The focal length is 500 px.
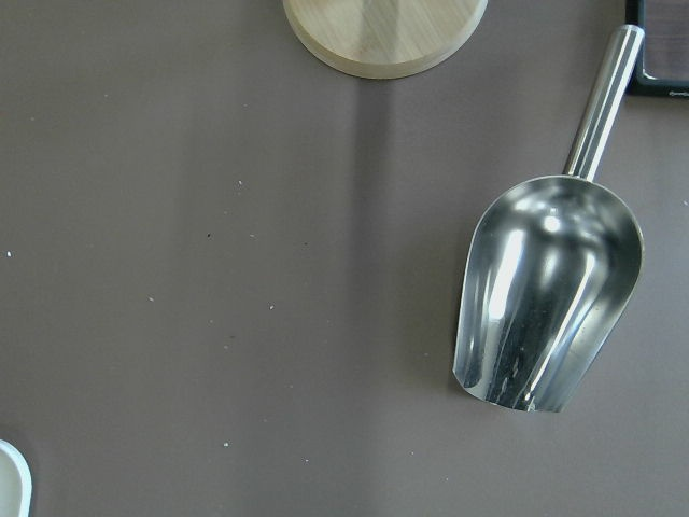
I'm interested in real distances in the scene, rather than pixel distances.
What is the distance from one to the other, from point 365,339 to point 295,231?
0.293 ft

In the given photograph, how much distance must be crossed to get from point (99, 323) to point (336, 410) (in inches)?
6.99

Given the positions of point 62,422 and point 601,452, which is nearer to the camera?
point 601,452

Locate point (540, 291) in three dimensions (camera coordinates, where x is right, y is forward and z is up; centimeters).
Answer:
(12.2, 31.2, -2.2)

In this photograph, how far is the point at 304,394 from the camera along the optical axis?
0.334 metres

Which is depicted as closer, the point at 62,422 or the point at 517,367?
the point at 517,367

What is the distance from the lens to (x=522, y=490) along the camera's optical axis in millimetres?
316

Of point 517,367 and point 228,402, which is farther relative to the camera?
point 228,402

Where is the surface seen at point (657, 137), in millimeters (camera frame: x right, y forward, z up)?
(211, 336, 81)

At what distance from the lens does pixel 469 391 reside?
0.315m

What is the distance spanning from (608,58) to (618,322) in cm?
16.4

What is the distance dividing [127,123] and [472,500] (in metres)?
0.355

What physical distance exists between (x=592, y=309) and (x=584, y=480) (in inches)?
4.35

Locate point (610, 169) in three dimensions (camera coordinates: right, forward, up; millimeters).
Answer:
(179, 336, 59)

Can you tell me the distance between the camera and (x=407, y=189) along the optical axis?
0.345 metres

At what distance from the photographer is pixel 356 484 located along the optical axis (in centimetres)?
32.4

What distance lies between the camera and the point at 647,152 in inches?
13.20

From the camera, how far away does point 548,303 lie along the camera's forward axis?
0.310m

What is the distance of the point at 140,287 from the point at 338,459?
0.594 feet

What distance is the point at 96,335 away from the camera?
35.0 cm

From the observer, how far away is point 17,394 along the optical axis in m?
0.350
